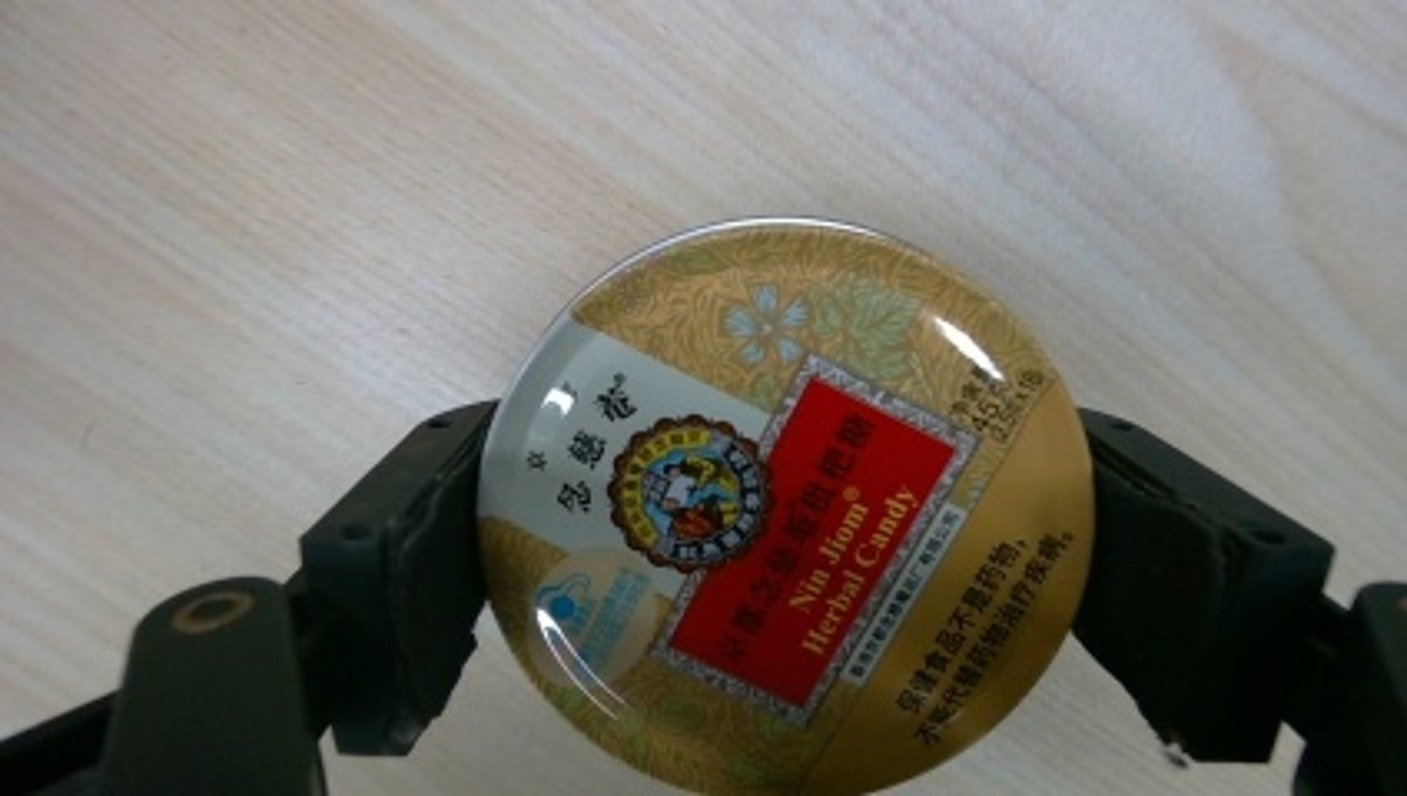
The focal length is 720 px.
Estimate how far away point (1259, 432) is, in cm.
12.2
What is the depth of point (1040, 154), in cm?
11.5
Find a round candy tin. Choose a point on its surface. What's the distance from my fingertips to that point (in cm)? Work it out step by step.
Where the fingertips would meet: at (759, 439), depth: about 11.2 cm
Round candy tin: at (788, 492), depth: about 7.1 cm
Ahead = object depth - fingertip depth = 7.1 - 11.2 = -4.1 cm
Right of the fingertips: about 0.0 cm
Down from the fingertips: about 0.3 cm
Total distance = sqrt(ahead^2 + right^2 + down^2) = sqrt((-4.1)^2 + 0.0^2 + 0.3^2) = 4.1 cm
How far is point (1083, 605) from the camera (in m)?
0.079
